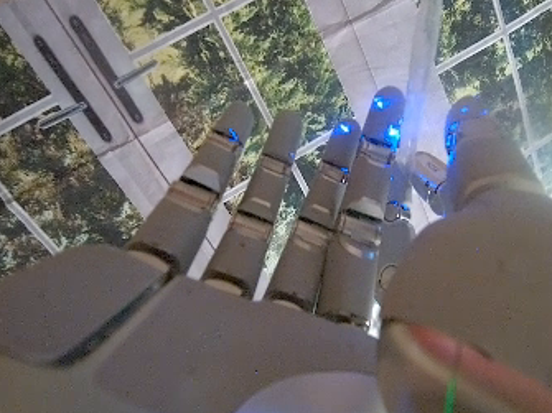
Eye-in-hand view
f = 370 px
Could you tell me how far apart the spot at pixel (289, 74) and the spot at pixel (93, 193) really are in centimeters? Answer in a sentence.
Measured point to point, the spot at pixel (289, 74) and the spot at pixel (93, 193) are 29.5 cm apart.

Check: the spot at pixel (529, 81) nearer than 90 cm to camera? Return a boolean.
True

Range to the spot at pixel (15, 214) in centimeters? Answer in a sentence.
Measured from the camera, the spot at pixel (15, 214) is 53.1 cm away.

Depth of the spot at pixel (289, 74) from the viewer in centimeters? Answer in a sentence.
Relative to the camera, the spot at pixel (289, 74) sits at a depth of 51.9 cm.

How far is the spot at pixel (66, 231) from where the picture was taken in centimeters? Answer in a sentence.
As far as I can tell, the spot at pixel (66, 231) is 54.5 cm from the camera.

